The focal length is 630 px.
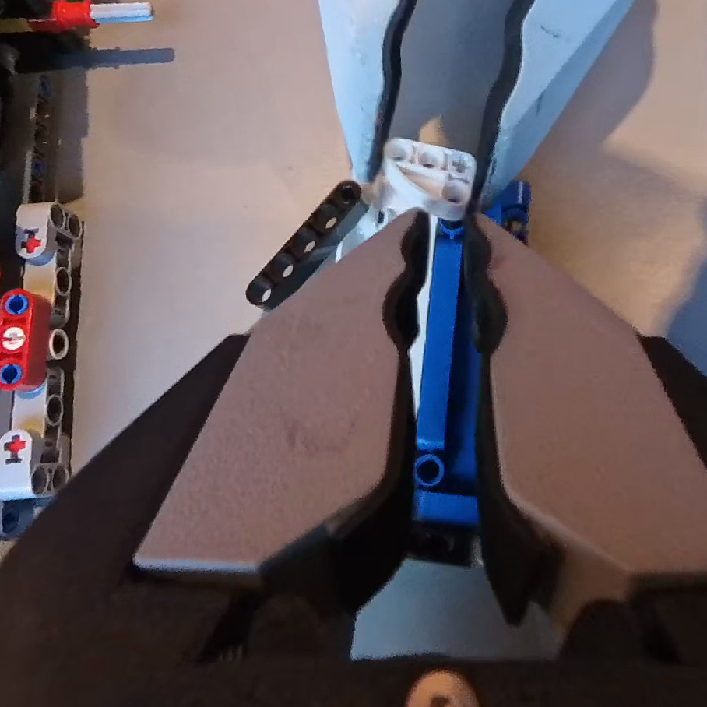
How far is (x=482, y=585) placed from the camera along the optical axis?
0.527ft

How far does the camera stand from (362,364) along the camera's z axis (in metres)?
0.092

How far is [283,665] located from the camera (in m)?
0.058

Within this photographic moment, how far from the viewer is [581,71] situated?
0.403ft

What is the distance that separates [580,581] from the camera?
66 millimetres

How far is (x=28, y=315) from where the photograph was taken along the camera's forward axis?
0.524ft

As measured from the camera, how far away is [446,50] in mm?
177

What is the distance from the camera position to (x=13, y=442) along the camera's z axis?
16.1 centimetres

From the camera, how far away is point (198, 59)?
0.186 metres
